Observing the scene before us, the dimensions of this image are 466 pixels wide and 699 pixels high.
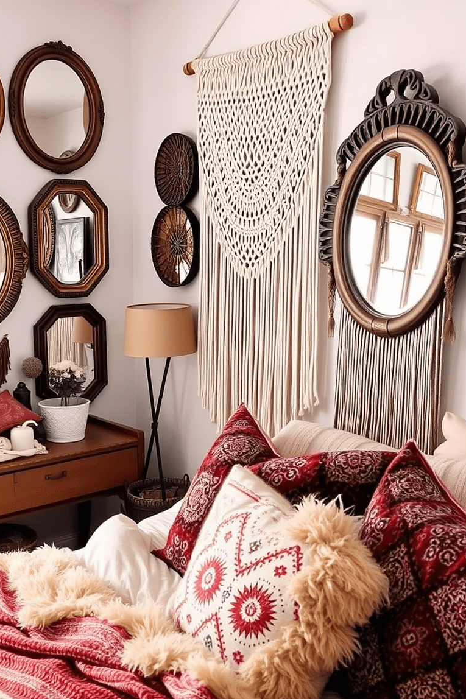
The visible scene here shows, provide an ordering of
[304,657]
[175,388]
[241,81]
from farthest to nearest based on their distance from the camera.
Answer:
[175,388]
[241,81]
[304,657]

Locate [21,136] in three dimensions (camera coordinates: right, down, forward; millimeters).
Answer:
(-932, -938, 3312)

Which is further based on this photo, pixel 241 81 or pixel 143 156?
pixel 143 156

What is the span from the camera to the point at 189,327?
3303 millimetres

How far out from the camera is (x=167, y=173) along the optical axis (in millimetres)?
3469

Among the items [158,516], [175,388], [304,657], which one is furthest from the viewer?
[175,388]

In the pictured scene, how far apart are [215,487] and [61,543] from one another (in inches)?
79.7

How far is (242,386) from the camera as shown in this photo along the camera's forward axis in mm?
3149

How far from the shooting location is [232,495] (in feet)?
5.53

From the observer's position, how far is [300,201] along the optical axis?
2845 millimetres

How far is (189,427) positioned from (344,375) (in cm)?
106

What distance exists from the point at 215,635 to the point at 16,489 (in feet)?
5.74

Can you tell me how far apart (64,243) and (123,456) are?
1.03 m

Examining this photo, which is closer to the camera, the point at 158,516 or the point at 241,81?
the point at 158,516

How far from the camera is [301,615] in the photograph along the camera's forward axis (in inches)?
52.5

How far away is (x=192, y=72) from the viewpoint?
10.7ft

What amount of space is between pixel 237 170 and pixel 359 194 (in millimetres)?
651

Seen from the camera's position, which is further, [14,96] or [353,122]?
[14,96]

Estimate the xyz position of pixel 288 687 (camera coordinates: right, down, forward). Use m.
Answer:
(0.10, 0.60, 1.33)

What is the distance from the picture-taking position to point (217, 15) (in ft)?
10.4

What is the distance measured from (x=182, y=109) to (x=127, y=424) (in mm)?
1563

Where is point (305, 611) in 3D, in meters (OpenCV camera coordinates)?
(0.13, 0.47, 1.33)

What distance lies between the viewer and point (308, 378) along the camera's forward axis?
112 inches
